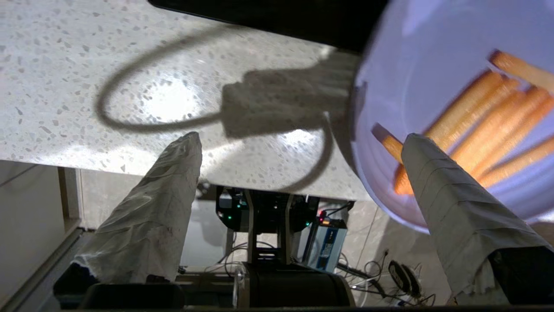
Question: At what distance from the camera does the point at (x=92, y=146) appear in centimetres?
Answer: 17.3

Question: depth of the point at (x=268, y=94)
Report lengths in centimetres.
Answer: 17.5

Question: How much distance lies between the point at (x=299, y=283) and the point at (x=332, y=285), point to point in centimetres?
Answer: 5.4

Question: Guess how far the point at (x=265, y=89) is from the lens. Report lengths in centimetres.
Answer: 17.3

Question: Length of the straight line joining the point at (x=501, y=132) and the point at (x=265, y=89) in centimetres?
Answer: 16.4

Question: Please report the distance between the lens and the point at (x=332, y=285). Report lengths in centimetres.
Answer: 45.2

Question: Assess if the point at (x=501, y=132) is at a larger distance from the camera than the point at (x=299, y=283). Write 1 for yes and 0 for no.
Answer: 0

